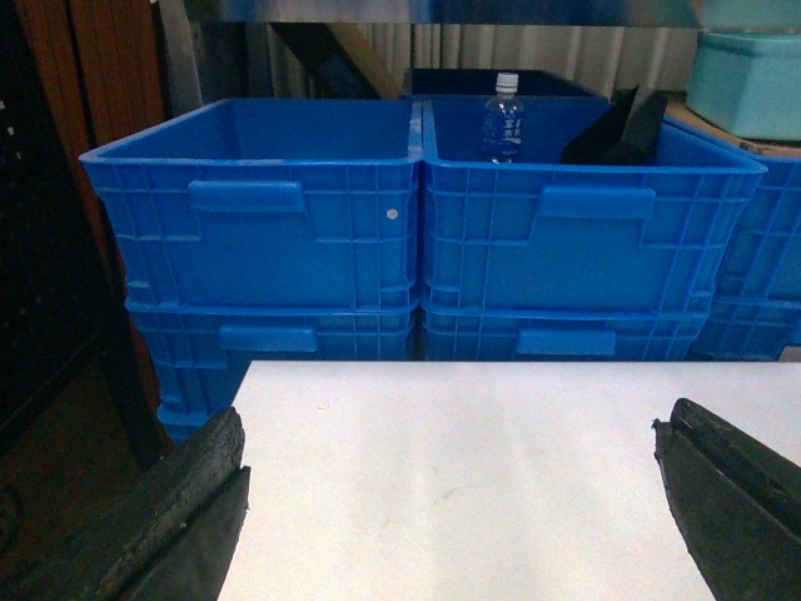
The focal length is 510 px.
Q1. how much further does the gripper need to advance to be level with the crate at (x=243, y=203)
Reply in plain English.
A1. The approach-axis offset between the TCP and the crate at (x=243, y=203) is 36.9 cm.

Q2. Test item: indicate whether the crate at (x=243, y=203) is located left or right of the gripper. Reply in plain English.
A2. With respect to the fingers, the crate at (x=243, y=203) is located on the left.

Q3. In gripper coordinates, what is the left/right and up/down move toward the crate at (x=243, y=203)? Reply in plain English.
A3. In the gripper's own frame, pointing the fingers straight at the crate at (x=243, y=203) calls for a shift of 16.0 cm left and 7.7 cm down.

